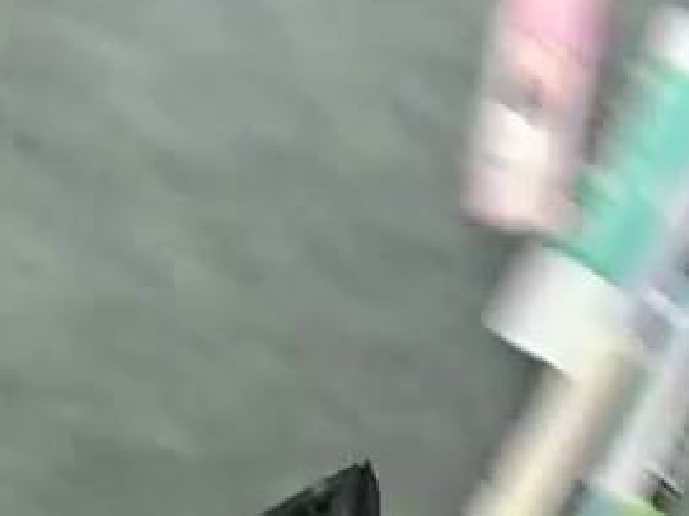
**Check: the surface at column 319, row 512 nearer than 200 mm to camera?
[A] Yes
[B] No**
[A]

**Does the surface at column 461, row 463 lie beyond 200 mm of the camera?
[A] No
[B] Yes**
[B]

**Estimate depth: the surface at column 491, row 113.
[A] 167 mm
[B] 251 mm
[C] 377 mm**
[B]

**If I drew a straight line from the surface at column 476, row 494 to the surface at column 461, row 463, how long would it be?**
8 mm.

